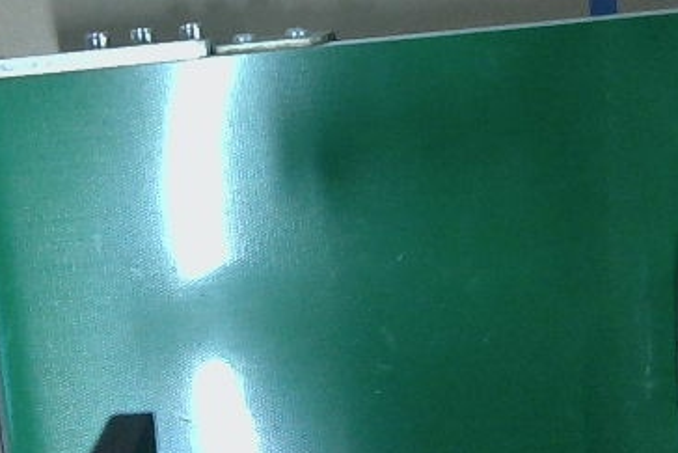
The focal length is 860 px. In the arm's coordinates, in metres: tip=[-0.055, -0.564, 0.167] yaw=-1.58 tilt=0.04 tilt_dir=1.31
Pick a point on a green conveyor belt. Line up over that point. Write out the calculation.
Green conveyor belt: at (375, 267)
Going straight down, the gripper lands at: (401, 279)
Offset right in the image: about -0.008 m
Offset up in the image: about 0.004 m
Image right, in the arm's axes = (cos(yaw), sin(yaw)) = (cos(-1.58), sin(-1.58)) = (-0.009, -1.000)
Image up, in the arm's axes = (-sin(yaw), cos(yaw)) = (1.000, -0.009)
Move = offset right * image right + offset up * image up = -0.008 * (-0.009, -1.000) + 0.004 * (1.000, -0.009) = (0.004, 0.008) m
Goal = tip + move = (-0.055, -0.564) + (0.004, 0.008) = (-0.051, -0.556) m
Length of the move = sqrt(0.004^2 + 0.008^2) = 0.009 m
Lined up before the move (within 0.02 m)? 0.009 < 0.02, so yes
